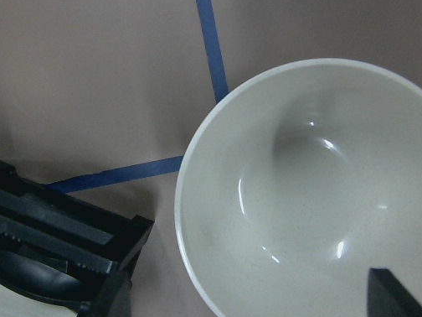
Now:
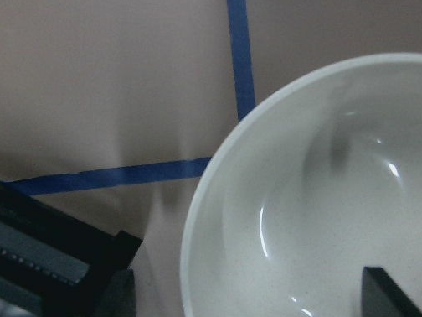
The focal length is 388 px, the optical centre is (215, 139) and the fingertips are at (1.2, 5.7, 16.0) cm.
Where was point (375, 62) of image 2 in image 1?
[308, 65]
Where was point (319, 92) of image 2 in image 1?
[271, 92]
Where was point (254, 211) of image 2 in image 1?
[235, 188]
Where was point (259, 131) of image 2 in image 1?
[228, 124]
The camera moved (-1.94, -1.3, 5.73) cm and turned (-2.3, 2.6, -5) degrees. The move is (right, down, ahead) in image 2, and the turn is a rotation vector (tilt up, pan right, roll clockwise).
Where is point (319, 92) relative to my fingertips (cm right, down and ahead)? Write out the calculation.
Match in image 1: (271, 92)
Lens distortion: small
Without the rotation = (271, 92) rotated by (2.3, -2.6, 5) degrees = (258, 81)
Parallax in x = 258 − 319 = -61 px
Pixels from centre = 258 − 215 = 43 px
Depth = (focal length × move right − pixels from centre × move ahead) ÷ parallax = (388 × (-1.94) − 43 × 5.73) ÷ (-61) = (-752.72 − 246.39) ÷ (-61) = -999.11 ÷ (-61) = 16.4 cm
Right of the camera = (x − centre x) × depth ÷ focal length = (319 − 215) × 16.4 ÷ 388 = 4.4 cm
Down from the camera = (y − centre y) × depth ÷ focal length = (92 − 139) × 16.4 ÷ 388 = -2.0 cm
Offset = (right, down, depth) − fingertips = (4.4, -2.0, 16.4) − (1.2, 5.7, 16.0) = (3.2, -7.7, 0.4) cm
Between the fingers? no
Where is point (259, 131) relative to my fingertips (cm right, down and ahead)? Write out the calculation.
Match in image 1: (228, 124)
Lens distortion: small
Without the rotation = (228, 124) rotated by (2.3, -2.6, 5) degrees = (212, 109)
Parallax in x = 212 − 259 = -47 px
Pixels from centre = 212 − 215 = -3 px
Depth = (focal length × move right − pixels from centre × move ahead) ÷ parallax = (388 × (-1.94) − (-3) × 5.73) ÷ (-47) = (-752.72 − (-17.19)) ÷ (-47) = -735.53 ÷ (-47) = 15.6 cm
Right of the camera = (x − centre x) × depth ÷ focal length = (259 − 215) × 15.6 ÷ 388 = 1.8 cm
Down from the camera = (y − centre y) × depth ÷ focal length = (131 − 139) × 15.6 ÷ 388 = -0.3 cm
Offset = (right, down, depth) − fingertips = (1.8, -0.3, 15.6) − (1.2, 5.7, 16.0) = (0.6, -6.0, -0.4) cm
Between the fingers? no
